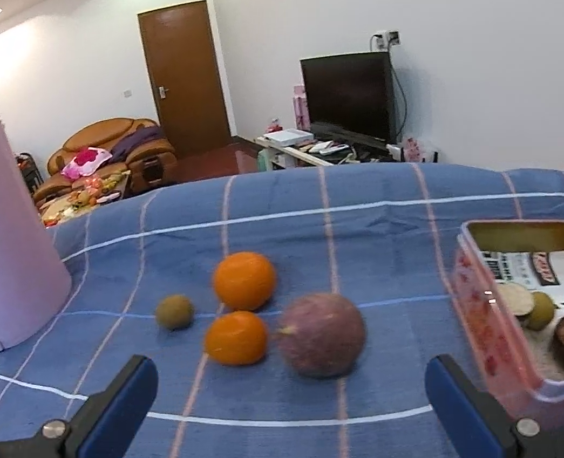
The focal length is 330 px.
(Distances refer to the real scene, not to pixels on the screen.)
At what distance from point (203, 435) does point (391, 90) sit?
1512 millimetres

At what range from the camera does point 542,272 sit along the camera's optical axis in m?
0.213

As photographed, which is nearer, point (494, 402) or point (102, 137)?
point (494, 402)

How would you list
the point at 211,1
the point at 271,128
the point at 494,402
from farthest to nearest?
the point at 211,1 → the point at 271,128 → the point at 494,402

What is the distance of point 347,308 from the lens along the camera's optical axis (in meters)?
0.172

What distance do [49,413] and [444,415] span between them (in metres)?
0.240

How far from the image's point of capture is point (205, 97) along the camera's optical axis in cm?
402.6

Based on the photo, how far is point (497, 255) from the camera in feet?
0.754

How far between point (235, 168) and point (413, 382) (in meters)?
3.392

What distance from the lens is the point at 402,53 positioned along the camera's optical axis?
4.430ft

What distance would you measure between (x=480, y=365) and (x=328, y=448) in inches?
4.13

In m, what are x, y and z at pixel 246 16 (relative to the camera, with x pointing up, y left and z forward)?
(2.145, 0.357, 2.817)

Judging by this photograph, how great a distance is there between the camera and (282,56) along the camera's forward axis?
2.471 m

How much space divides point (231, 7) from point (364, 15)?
7.611 feet

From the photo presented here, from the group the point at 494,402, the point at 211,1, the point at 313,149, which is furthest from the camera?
the point at 211,1

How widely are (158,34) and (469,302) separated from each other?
14.590 feet

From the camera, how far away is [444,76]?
1.184 m

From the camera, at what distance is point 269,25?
2.460m

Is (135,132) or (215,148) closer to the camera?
(135,132)

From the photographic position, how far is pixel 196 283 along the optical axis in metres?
0.276

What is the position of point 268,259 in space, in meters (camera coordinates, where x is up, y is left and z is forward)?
(-0.026, 0.011, 0.275)

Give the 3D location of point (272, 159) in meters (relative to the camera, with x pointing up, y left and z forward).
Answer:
(0.495, 0.070, 2.330)
